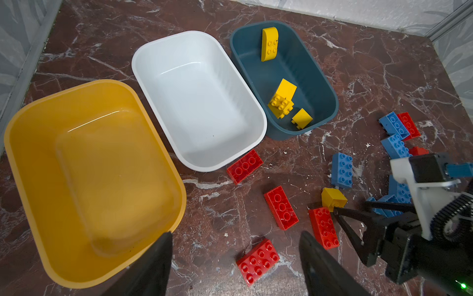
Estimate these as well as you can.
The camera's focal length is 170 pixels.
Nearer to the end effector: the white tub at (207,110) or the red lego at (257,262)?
red lego
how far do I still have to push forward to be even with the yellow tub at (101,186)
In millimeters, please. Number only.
154
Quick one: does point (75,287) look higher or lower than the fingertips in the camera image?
lower
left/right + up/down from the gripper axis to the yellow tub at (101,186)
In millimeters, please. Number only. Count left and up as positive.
[214, -85]
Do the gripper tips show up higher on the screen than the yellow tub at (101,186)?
no
